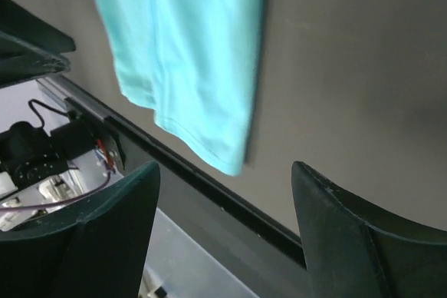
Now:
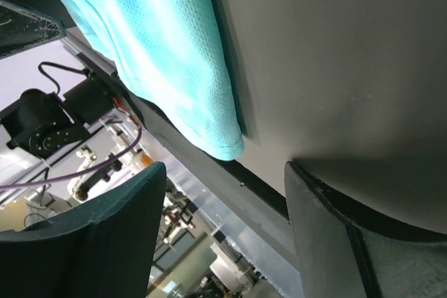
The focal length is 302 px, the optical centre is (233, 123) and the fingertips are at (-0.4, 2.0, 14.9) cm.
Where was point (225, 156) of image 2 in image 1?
[231, 171]
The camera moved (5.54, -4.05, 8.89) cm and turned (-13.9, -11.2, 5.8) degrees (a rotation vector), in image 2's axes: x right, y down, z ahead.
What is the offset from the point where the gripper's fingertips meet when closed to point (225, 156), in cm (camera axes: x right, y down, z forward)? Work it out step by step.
Match in image 1: (231, 171)
Lens distortion: small
With the camera's turn undone = (231, 171) rotated by (13.9, 11.2, -5.8) degrees = (292, 94)
Parallax in x = 292 - 225 = 67 px
Pixels from centre = 292 - 233 = 59 px
Depth = (focal length · move right - pixels from centre · move ahead) / parallax = (302 · 5.54 - 59 · 8.89) / 67 = (1673.08 - 524.51) / 67 = 1148.57 / 67 = 17.1 cm
Right of the camera = (x - centre x) · depth / focal length = (225 - 233) · 17.1 / 302 = -0.5 cm
Down from the camera = (y - centre y) · depth / focal length = (156 - 123) · 17.1 / 302 = 1.9 cm
From the fingertips = (right, down, depth) - fingertips = (-0.5, 1.9, 17.1) - (-0.4, 2.0, 14.9) = (-0.1, -0.1, 2.2) cm
Between the fingers? maybe
